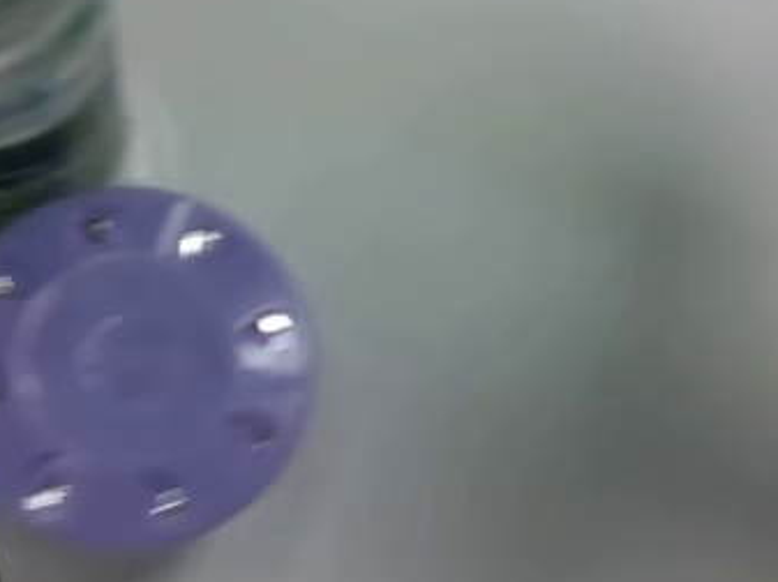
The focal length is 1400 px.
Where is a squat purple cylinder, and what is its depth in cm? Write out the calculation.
Position in the image: (121, 366)
Opposite edges: (44, 208), (205, 530)
Span in the image = √((205 - 44)² + (530 - 208)²) = 360 px
Physical span ≈ 7.2 cm
Distance = focal length · physical span / span in the image = 1400 · 7.2 / 360 = 28.0 cm
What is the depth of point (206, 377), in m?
0.277
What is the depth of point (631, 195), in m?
0.373
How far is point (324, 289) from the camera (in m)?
0.345
